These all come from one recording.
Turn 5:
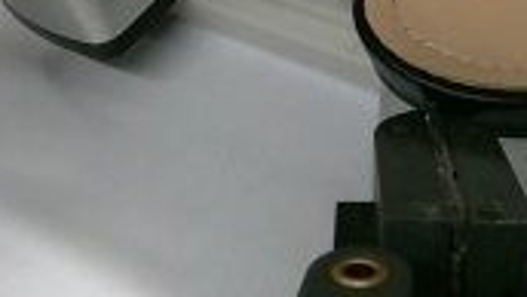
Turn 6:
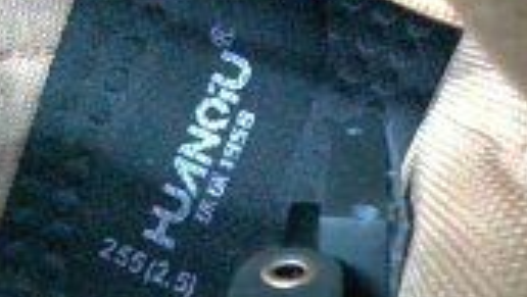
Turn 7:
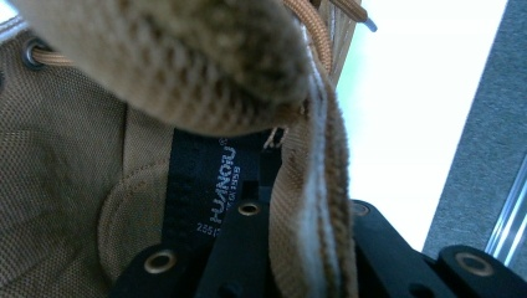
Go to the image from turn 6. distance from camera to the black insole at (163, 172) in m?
0.138 metres

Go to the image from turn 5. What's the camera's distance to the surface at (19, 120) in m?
0.213 metres

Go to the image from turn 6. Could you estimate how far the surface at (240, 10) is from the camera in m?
0.132 metres

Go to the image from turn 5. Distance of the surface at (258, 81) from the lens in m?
0.194 metres

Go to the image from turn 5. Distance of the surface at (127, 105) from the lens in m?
0.204 metres

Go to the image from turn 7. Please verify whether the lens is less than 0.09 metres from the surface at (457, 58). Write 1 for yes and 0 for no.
0

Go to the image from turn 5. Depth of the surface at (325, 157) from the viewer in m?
0.174 metres

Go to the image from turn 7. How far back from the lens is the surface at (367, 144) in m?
0.193 metres

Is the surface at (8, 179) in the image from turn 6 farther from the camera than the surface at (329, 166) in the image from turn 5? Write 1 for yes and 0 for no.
0

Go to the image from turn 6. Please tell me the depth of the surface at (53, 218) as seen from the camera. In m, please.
0.129 metres

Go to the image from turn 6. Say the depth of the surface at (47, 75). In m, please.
0.120 metres

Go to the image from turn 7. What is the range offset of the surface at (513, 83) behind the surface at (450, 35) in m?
0.565 metres

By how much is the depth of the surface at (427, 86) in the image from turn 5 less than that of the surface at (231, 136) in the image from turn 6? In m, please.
0.052 metres

